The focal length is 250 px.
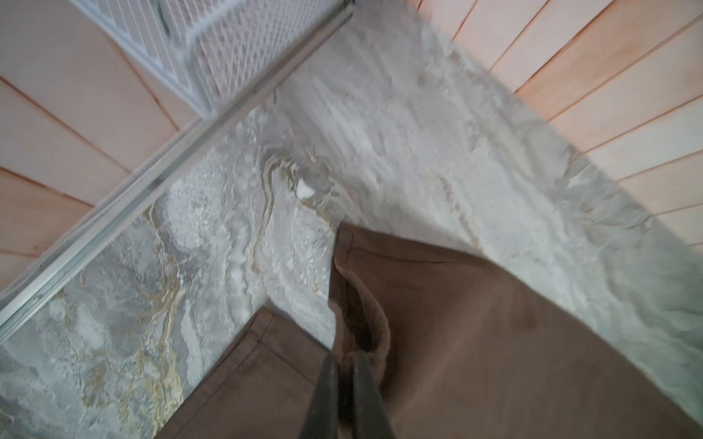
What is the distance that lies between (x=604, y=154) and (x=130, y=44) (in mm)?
540

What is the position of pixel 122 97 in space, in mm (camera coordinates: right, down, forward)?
(-203, -111, 225)

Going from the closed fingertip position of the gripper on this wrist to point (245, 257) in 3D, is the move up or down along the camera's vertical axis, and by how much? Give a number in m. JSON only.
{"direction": "up", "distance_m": 0.022}

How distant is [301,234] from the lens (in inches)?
10.16

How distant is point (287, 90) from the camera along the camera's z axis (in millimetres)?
290

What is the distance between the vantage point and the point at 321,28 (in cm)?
31.7

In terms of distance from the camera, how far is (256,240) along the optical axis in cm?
24.9

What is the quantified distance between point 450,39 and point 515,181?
211mm

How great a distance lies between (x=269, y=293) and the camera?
0.241 meters

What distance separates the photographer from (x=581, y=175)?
34.2cm

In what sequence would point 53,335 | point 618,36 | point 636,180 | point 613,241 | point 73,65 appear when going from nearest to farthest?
point 73,65 → point 53,335 → point 618,36 → point 613,241 → point 636,180

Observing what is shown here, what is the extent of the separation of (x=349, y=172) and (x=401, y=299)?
142mm

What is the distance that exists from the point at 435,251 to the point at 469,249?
0.045m

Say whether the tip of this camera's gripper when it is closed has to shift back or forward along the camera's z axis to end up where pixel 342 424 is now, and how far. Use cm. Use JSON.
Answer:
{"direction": "back", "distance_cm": 2.6}

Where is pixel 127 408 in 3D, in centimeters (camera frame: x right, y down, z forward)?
(-18.0, 14.1, 20.4)

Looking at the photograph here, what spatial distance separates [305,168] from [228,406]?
22.4 cm

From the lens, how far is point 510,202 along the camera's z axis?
31.1 cm

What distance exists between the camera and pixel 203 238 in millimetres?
241

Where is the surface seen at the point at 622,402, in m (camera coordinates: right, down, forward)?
(0.320, 0.188, 0.282)

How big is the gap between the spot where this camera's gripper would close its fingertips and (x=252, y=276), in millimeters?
172

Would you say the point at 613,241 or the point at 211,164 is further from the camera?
the point at 613,241

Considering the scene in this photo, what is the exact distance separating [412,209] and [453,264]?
2.88 inches

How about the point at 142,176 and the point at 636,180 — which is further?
the point at 636,180

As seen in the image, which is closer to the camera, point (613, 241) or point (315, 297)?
point (315, 297)

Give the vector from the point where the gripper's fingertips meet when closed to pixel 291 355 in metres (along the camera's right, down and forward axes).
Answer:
(-0.049, 0.063, 0.139)

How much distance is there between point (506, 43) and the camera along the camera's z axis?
333 millimetres

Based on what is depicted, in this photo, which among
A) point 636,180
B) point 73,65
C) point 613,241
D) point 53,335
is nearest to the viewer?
point 73,65
